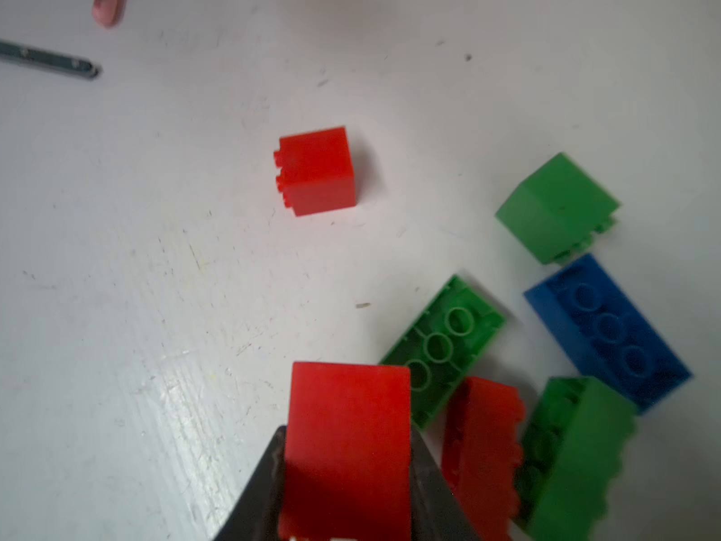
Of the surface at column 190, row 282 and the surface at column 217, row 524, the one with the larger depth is the surface at column 190, row 282.
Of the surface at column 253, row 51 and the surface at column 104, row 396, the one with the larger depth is the surface at column 253, row 51.
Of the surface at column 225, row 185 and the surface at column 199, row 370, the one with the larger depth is the surface at column 225, row 185.
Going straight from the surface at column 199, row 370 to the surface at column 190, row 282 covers 1.9 inches.
